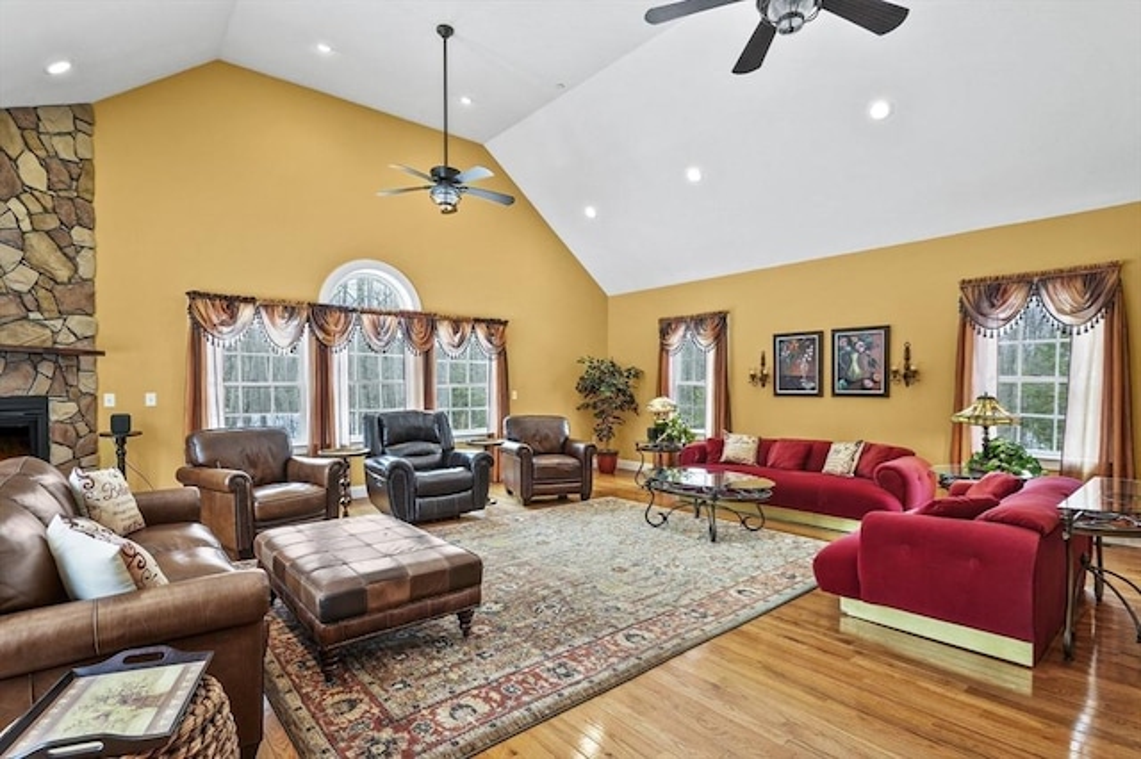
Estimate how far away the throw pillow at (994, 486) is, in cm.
342.6
